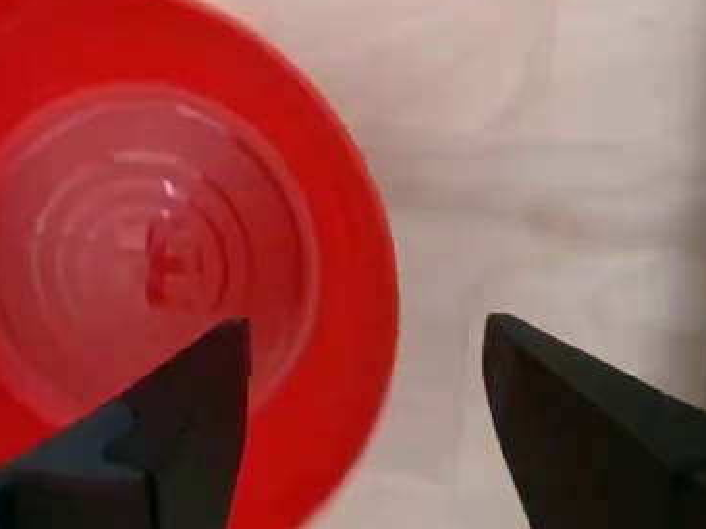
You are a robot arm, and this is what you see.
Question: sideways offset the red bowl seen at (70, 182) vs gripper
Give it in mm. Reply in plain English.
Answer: Relative to the jaws, the side-to-side position of the red bowl seen at (70, 182) is 67 mm left.

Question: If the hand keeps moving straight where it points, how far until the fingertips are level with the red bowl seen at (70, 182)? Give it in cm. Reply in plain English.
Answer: The gripper's remaining advance to be level with the red bowl seen at (70, 182) is 5.0 cm.

